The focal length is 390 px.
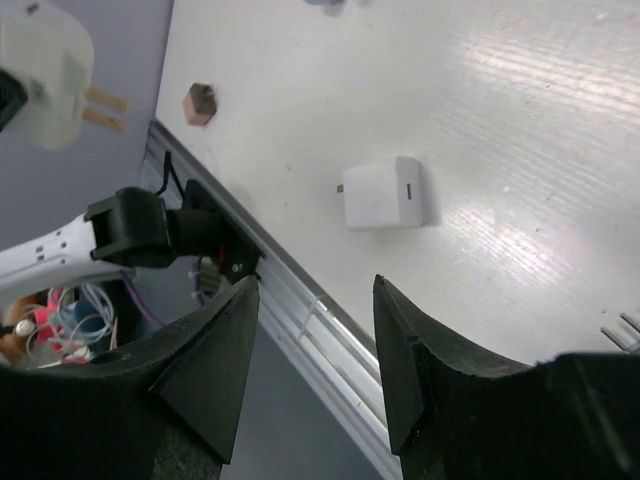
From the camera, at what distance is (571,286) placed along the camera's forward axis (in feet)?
0.783

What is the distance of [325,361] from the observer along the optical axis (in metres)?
0.403

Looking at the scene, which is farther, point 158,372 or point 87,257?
point 87,257

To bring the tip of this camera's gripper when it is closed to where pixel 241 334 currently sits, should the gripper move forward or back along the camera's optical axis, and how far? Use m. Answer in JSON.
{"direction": "back", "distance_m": 0.026}

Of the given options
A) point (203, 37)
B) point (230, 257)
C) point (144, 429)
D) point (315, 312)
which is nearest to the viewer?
point (144, 429)

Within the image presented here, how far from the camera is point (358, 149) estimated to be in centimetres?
35.8

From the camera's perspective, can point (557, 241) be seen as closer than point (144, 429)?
No

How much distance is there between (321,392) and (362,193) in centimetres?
22.1

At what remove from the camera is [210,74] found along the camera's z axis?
1.789ft

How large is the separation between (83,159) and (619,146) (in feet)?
2.426

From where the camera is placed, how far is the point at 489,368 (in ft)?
0.216

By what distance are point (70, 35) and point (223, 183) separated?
0.389m

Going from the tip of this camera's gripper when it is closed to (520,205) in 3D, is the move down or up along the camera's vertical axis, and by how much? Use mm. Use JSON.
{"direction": "up", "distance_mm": 40}

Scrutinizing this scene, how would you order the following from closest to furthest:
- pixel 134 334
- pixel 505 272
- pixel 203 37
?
pixel 505 272 < pixel 203 37 < pixel 134 334

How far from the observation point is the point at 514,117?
25.8cm

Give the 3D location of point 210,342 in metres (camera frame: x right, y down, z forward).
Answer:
(-0.028, 0.025, 0.093)

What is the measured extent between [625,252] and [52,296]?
1.539 metres

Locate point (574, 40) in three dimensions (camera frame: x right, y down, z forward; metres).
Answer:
(0.146, -0.117, 0.230)

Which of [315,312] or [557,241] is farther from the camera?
[315,312]

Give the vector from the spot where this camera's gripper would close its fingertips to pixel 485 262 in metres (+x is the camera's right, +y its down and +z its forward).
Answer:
(0.117, -0.001, 0.128)

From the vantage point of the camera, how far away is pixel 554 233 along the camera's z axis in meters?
0.244

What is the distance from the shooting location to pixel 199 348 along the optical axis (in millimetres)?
87

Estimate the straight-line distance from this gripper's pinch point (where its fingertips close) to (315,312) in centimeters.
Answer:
26.7

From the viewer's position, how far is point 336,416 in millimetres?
394

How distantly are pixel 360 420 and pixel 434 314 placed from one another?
0.457 ft

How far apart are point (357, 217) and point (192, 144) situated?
0.380 metres

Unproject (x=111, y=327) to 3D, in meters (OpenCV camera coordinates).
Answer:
(-0.451, 0.187, 0.812)
